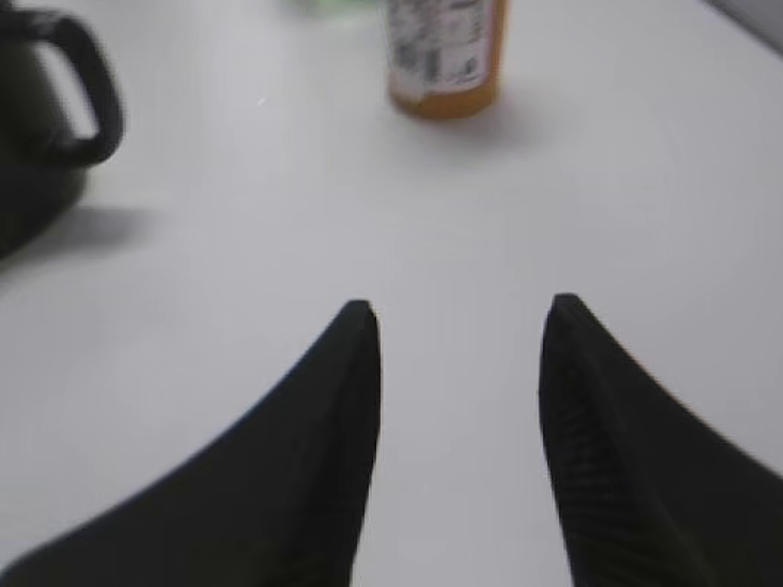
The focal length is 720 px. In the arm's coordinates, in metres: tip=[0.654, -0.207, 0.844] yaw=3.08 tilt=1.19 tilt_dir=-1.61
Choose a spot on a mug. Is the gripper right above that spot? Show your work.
Mug: pixel (44, 158)
Spot straight below the gripper: (480, 536)
Gap right in the picture ~ -0.135 m
Gap up in the picture ~ 0.111 m
Picture right, in the arm's axes = (cos(yaw), sin(yaw)) = (cos(3.08), sin(3.08)) = (-0.998, 0.062)
Picture up, in the arm's axes = (-sin(yaw), cos(yaw)) = (-0.062, -0.998)
Move = gap right * picture right + gap up * picture up = -0.135 * (-0.998, 0.062) + 0.111 * (-0.062, -0.998) = (0.128, -0.119) m
Goal = tip + move = (0.654, -0.207) + (0.128, -0.119) = (0.782, -0.326) m
Length of the move = sqrt(0.128**2 + (-0.119)**2) = 0.175 m
Lined up (within 0.02 m)? 0.175 >= 0.02, so no
